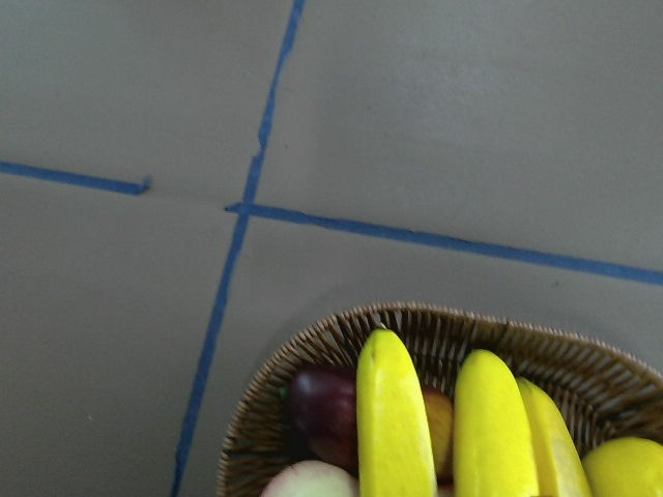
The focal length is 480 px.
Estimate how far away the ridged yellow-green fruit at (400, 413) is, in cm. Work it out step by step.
Real size ≈ 3.6 cm
Opposite edges: (356, 415), (425, 412)
Size in pixels = sqrt((425 - 356)^2 + (415 - 412)^2) = 69 px
Distance = focal length * real size / size in pixels = 480 * 3.6 / 69 = 25.0 cm
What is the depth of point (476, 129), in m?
0.377
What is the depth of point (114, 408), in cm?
36.2
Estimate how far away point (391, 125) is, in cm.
38.4
